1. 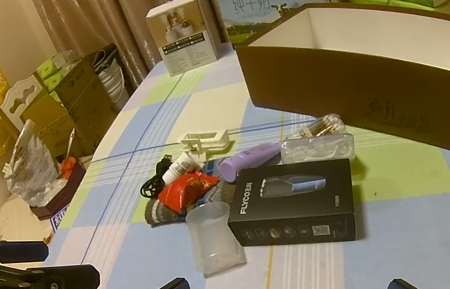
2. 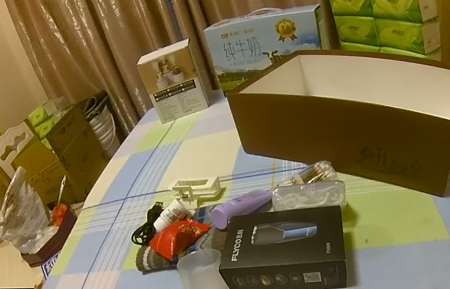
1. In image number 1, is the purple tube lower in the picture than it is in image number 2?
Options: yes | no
no
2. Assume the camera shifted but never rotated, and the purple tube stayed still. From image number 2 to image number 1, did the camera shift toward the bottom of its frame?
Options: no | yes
yes
